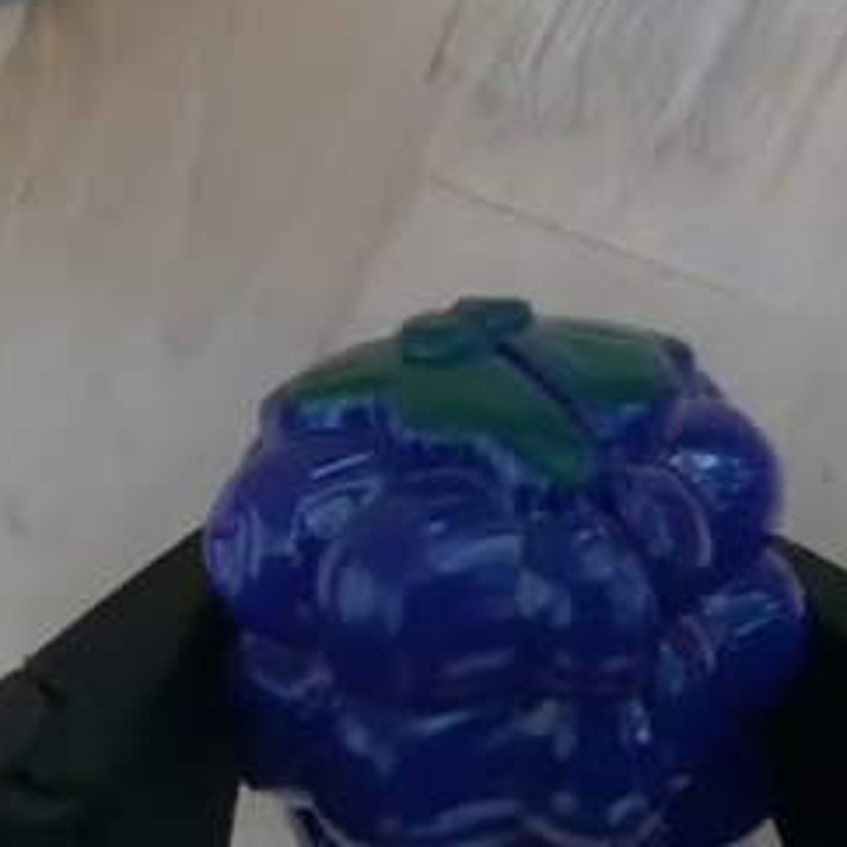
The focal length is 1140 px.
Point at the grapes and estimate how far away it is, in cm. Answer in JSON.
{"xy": [502, 649], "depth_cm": 7.6}
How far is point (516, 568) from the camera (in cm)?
7.6
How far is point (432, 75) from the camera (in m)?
0.122
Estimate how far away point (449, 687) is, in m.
0.077
